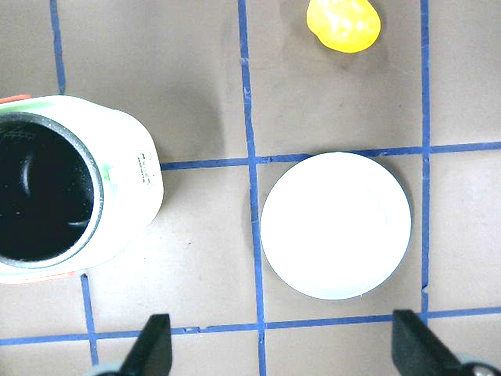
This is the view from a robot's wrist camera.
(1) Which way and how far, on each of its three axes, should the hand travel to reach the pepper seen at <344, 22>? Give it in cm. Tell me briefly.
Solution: 9.6 cm right, 23.0 cm up and 29.2 cm forward, gripper frame.
